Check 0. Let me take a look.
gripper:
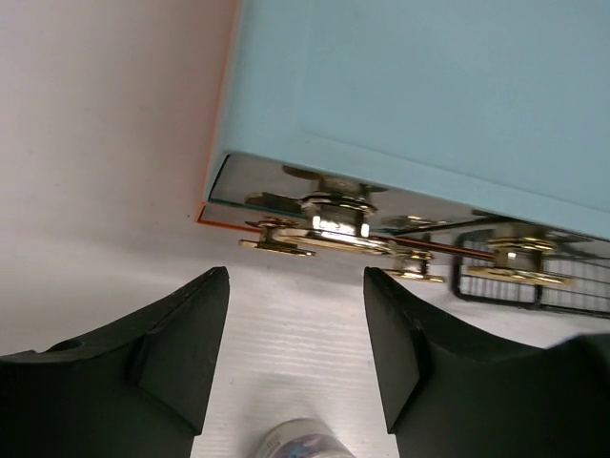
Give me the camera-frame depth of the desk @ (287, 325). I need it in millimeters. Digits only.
229
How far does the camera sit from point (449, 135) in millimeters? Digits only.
99
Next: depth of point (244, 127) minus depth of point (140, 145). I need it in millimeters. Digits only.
-131
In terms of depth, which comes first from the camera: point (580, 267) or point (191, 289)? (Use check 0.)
point (191, 289)
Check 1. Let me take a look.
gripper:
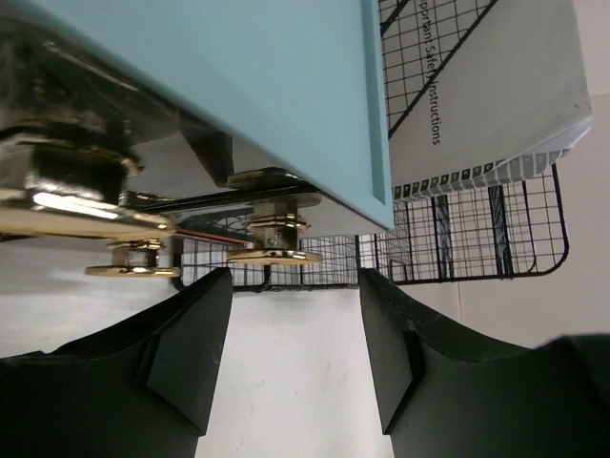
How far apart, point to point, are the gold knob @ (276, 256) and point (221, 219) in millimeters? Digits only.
23
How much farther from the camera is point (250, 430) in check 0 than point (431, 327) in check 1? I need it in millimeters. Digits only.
133
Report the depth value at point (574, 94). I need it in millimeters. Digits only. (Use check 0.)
117
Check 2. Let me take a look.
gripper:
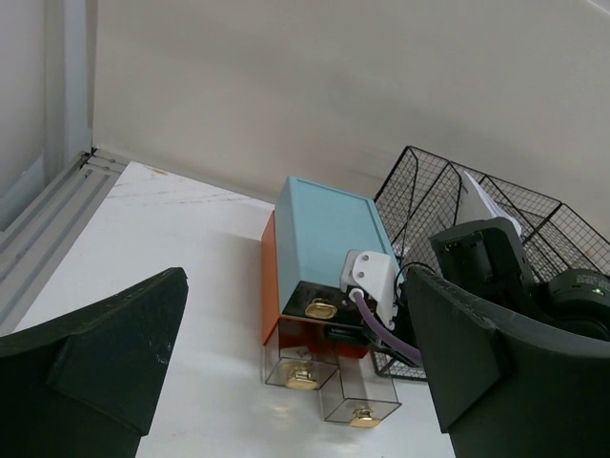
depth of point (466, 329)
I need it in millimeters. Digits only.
91
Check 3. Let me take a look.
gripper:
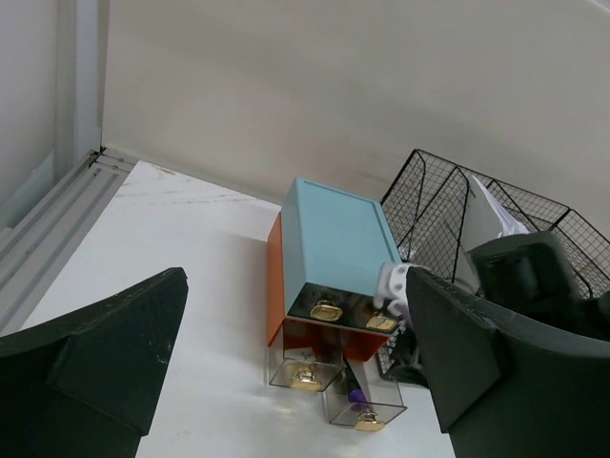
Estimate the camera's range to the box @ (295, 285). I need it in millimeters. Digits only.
469
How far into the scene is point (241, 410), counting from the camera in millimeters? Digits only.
447
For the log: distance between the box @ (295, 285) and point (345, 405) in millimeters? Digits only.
157
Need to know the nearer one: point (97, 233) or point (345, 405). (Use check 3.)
point (345, 405)
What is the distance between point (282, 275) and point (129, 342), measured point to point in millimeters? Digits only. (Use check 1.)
297
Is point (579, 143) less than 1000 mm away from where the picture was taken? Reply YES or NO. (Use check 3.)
YES
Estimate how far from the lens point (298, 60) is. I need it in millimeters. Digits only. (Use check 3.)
638
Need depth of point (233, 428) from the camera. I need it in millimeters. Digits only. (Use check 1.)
282
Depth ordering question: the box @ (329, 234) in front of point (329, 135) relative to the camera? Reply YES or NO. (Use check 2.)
YES
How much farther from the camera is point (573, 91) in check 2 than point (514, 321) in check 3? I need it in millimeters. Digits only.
592
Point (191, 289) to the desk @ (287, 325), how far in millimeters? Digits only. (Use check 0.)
122
